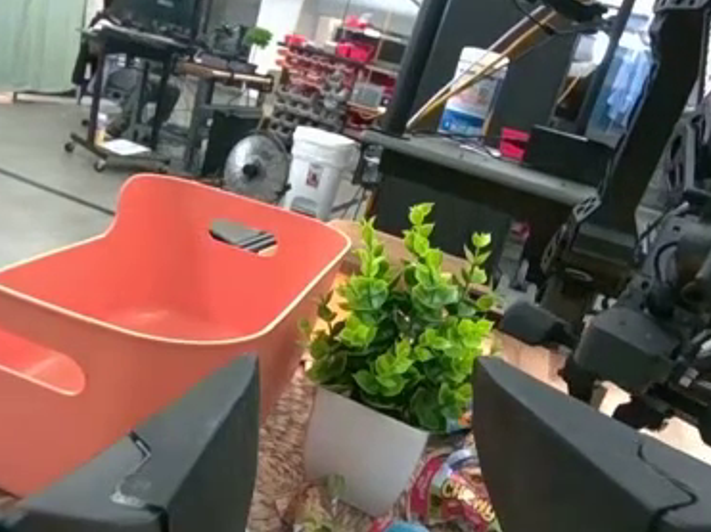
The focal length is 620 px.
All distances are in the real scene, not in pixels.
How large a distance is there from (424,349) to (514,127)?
1252 millimetres

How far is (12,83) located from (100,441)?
4039mm

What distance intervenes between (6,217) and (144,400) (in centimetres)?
234.6

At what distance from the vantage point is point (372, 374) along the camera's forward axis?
32.1 centimetres

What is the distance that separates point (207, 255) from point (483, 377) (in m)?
0.43

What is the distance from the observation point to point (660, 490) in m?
0.06

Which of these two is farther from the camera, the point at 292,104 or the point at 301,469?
the point at 292,104

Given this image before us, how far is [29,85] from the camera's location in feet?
12.01

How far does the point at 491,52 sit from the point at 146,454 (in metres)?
1.40

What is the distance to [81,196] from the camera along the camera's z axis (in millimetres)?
2619

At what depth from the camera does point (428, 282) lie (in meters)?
0.31

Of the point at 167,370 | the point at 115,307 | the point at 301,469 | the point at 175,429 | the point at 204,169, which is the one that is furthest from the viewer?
the point at 204,169

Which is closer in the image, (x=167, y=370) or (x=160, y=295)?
(x=167, y=370)

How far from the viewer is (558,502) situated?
7.7 centimetres

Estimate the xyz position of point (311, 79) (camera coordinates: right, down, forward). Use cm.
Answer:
(-25.9, -107.1, 355.9)

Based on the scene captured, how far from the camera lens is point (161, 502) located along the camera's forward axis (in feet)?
0.19

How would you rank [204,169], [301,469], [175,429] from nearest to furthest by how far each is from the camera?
[175,429]
[301,469]
[204,169]

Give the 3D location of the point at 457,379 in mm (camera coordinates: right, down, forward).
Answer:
(49, 56, 310)

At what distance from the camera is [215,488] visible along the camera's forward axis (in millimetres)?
72

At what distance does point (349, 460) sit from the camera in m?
0.33

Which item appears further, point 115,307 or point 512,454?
point 115,307

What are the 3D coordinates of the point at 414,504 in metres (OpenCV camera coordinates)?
(0.032, 0.131, 0.343)
